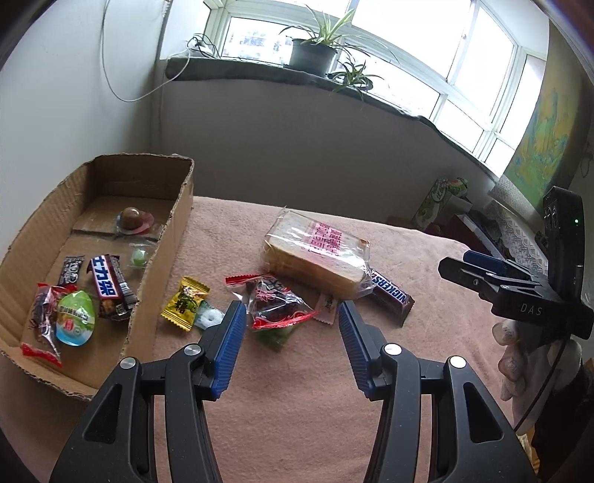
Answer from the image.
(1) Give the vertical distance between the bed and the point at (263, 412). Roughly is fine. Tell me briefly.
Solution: Its height is 0 cm.
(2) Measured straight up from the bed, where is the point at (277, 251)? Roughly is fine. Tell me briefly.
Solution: It's 4 cm up.
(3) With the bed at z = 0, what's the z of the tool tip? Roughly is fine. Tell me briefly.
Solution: The tips are 7 cm up.
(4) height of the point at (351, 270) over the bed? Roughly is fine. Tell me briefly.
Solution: It's 4 cm up.
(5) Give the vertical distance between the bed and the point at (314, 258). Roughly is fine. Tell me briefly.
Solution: Its height is 4 cm.
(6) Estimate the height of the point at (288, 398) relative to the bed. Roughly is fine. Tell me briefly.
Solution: Its height is 0 cm.
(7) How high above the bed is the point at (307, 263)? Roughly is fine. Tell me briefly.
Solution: Its height is 3 cm.
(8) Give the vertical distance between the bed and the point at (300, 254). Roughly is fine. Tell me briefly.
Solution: It's 4 cm up.
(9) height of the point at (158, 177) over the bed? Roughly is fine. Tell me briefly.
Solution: It's 4 cm up.
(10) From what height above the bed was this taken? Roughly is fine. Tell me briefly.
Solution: It's 18 cm up.
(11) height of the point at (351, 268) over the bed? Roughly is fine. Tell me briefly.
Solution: It's 4 cm up.
